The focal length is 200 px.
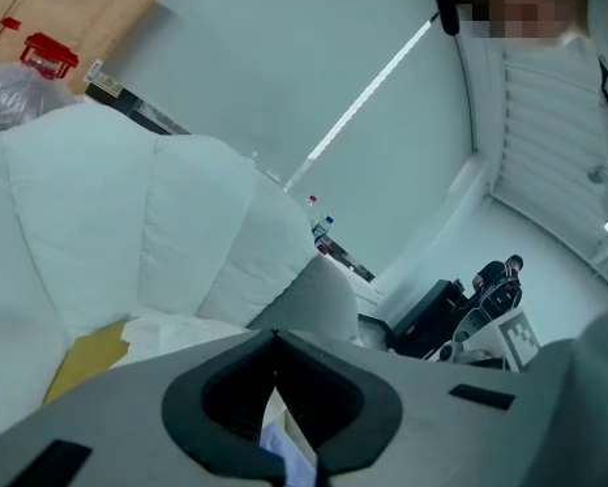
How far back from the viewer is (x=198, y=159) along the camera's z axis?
13.73 inches

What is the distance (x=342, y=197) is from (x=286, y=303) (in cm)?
109.3

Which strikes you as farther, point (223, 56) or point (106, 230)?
point (223, 56)

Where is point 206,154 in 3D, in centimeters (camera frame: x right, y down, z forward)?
(-20.4, -19.1, 36.5)

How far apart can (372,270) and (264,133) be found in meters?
1.939

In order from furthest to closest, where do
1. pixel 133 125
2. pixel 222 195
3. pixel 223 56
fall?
pixel 223 56
pixel 222 195
pixel 133 125

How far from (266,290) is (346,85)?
3.881ft

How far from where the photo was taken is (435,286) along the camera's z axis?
8.550ft

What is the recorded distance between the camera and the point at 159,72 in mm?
497

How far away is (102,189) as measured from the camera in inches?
7.66

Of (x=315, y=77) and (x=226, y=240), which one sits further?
(x=315, y=77)

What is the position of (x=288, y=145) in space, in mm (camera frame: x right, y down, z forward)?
(-71, -525, 987)

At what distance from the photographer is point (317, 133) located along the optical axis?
1.033m

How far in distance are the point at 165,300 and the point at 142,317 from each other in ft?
0.329

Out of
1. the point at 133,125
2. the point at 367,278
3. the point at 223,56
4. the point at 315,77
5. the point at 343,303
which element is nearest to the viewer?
the point at 133,125

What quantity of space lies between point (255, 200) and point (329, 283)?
29.1cm

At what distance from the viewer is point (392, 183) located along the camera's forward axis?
1.619 m

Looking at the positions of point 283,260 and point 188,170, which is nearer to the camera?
point 188,170

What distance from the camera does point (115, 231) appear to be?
224 millimetres

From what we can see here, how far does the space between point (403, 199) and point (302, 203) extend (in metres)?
1.170

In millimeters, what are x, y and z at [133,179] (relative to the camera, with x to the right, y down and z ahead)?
(-278, -105, 244)

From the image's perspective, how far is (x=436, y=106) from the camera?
1418mm

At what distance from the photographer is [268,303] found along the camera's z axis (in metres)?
0.465
